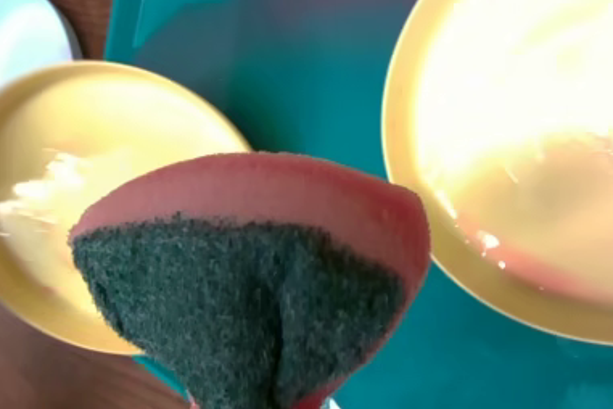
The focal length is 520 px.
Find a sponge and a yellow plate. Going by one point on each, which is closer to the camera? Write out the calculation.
Sponge: pixel (253, 252), depth ≈ 7.3 cm
Yellow plate: pixel (92, 121), depth ≈ 28.0 cm
Compare the depths: 7.3 < 28.0
Closer: sponge
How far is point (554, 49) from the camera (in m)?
0.221
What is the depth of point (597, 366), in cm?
23.3
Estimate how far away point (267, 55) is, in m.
0.322
